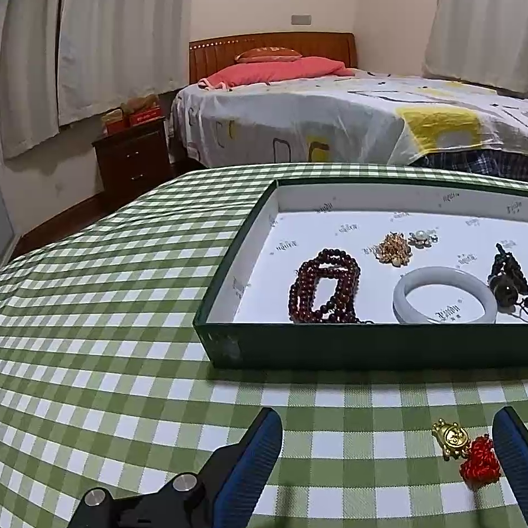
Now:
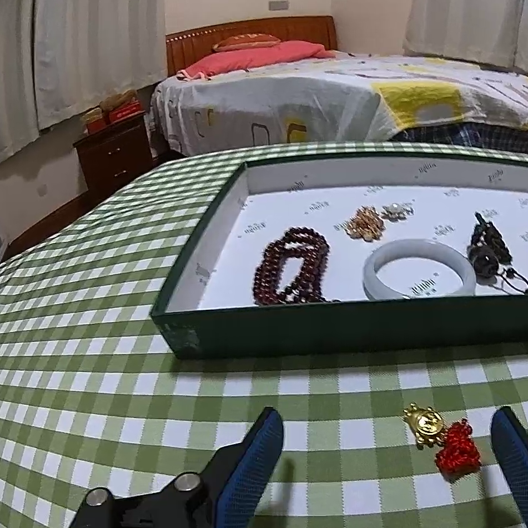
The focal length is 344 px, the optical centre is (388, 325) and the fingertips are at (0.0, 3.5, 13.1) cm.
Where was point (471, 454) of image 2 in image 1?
[492, 466]
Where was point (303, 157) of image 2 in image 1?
[332, 179]
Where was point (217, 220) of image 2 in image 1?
[252, 236]
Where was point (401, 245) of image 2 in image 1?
[428, 272]
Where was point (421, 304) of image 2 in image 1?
[448, 329]
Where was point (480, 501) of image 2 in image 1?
[500, 507]
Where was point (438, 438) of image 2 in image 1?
[463, 450]
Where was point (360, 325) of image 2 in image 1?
[393, 346]
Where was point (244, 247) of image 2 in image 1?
[276, 264]
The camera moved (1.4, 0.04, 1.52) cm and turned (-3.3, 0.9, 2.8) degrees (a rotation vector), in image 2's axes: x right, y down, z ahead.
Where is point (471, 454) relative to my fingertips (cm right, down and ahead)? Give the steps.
In image 1: (492, 466)
Lens distortion: too large to triangulate
Depth by eye ≈ 13.1 cm
Right of the camera ≈ 3.4 cm
Down from the camera ≈ 5.3 cm
Offset = (right, down, depth) - fingertips = (3.4, 5.3, 13.1) - (0.0, 3.5, 13.1) = (3.4, 1.8, 0.0) cm
Is that point where the fingertips would close? maybe
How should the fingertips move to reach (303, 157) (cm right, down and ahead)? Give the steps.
In image 1: (332, 179)
Lens distortion: too large to triangulate
Depth by eye ≈ 28.9 cm
Right of the camera ≈ -7.9 cm
Down from the camera ≈ -15.8 cm
Offset = (right, down, depth) - fingertips = (-7.9, -15.8, 28.9) - (0.0, 3.5, 13.1) = (-7.9, -19.3, 15.8) cm
Is that point where the fingertips would close? no
